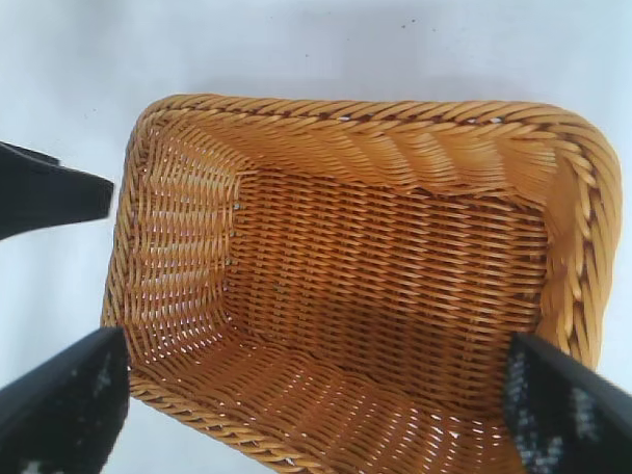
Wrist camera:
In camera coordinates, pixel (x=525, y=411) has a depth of 112 mm.
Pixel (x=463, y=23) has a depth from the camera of 307 mm.
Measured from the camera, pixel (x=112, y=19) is 470 mm away.
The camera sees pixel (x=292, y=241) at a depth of 355 mm.
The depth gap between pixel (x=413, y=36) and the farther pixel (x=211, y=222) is 52 mm.
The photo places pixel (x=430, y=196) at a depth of 306 mm.
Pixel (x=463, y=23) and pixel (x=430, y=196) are 102 mm apart.
